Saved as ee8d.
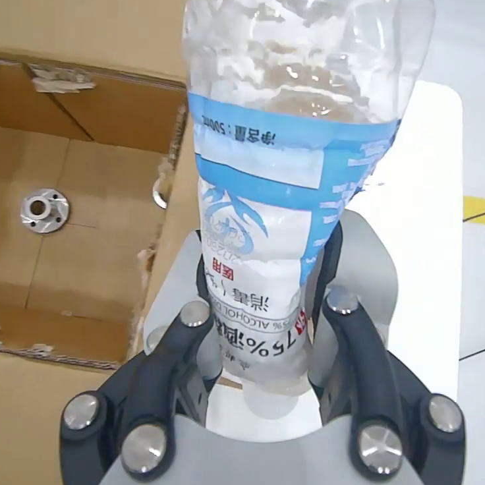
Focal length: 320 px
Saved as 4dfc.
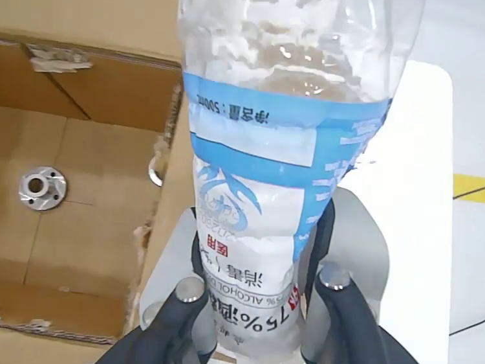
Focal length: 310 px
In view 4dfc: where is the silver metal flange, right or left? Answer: left
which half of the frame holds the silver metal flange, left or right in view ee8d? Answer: left
